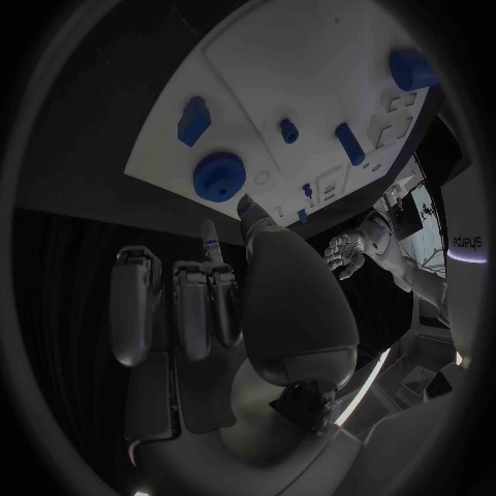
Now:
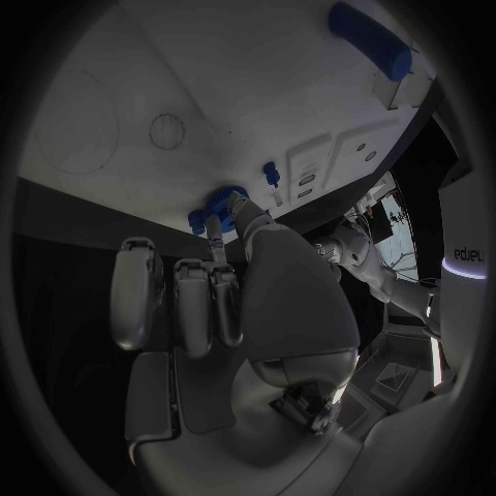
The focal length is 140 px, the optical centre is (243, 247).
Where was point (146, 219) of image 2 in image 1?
[231, 217]
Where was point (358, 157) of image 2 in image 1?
[365, 170]
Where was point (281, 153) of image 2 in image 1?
[313, 179]
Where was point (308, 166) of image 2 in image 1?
[329, 183]
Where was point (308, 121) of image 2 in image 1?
[327, 162]
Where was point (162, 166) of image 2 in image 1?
[253, 190]
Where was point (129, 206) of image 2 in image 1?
[226, 209]
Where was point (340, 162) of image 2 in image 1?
[352, 176]
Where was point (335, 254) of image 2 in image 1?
[359, 243]
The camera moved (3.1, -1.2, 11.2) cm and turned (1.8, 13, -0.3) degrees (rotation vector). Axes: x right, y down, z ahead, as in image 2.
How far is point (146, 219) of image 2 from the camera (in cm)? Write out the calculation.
Match in image 1: (231, 217)
Lens distortion: too large to triangulate
Depth ≈ 13.5 cm
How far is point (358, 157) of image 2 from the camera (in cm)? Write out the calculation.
Match in image 1: (365, 170)
Lens distortion: too large to triangulate
Depth ≈ 14.8 cm
